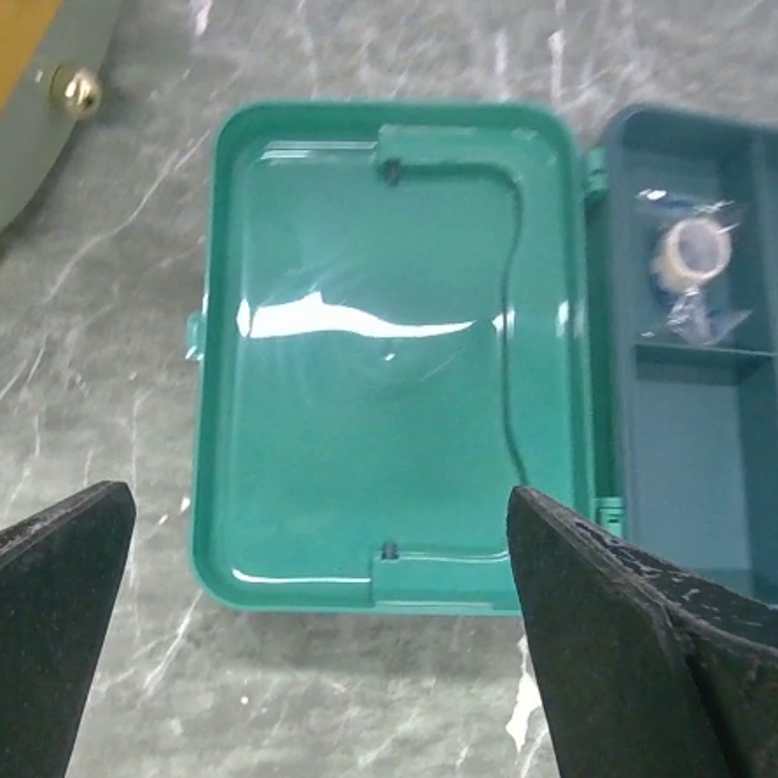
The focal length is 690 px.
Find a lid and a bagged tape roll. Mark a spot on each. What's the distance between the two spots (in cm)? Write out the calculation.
Lid: pixel (387, 334), depth ~ 30.0 cm
Bagged tape roll: pixel (693, 252), depth ~ 29.6 cm
Offset in the image plane ~ 13.8 cm
Depth offset = 30.0 - 29.6 = 0.4 cm
Straight-line distance = sqrt(offset in the image plane**2 + depth offset**2) = sqrt(13.8**2 + 0.4**2) = 13.8 cm
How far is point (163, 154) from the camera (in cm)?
37.6
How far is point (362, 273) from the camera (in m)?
0.30
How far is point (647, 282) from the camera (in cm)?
29.2
